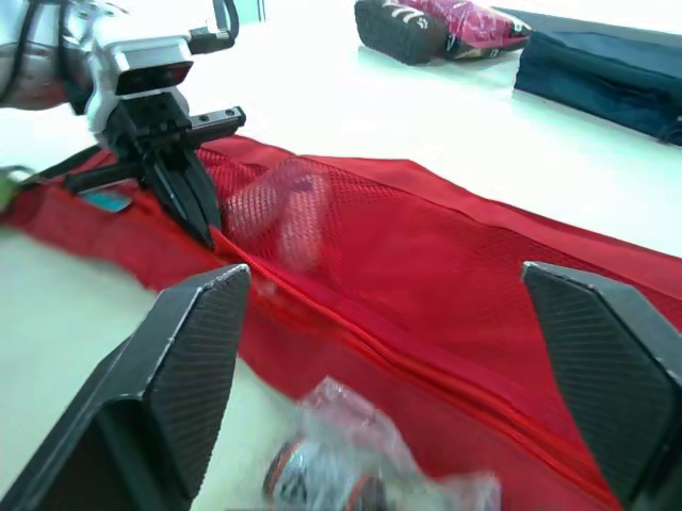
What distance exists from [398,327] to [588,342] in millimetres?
147

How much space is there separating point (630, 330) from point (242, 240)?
0.760 ft

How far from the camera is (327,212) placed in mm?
269

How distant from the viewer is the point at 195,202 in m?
0.272

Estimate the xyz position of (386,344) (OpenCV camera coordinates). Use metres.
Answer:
(0.022, 0.044, 0.206)

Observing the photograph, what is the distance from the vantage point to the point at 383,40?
0.609m

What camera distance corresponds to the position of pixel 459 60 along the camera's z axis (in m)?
0.591

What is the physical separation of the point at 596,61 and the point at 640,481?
1.614 ft

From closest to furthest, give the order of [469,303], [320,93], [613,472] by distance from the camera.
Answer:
[613,472] → [469,303] → [320,93]

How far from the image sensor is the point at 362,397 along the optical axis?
189 millimetres

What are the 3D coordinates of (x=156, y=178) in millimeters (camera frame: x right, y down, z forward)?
(-122, -51, 269)

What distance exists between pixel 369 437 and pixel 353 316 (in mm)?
66

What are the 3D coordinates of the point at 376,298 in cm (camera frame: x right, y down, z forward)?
(1.9, 2.4, 23.4)

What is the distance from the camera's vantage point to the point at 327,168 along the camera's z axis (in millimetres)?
291

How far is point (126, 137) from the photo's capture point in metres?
0.270

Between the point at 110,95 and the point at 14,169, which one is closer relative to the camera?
the point at 110,95

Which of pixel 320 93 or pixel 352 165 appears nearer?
pixel 352 165

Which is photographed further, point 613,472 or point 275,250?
point 275,250

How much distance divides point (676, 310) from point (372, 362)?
166 mm

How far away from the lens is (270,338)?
22.4 centimetres

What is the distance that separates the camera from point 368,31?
0.631m

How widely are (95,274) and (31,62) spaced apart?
14.4cm

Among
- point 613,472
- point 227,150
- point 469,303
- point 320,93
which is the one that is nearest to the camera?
point 613,472
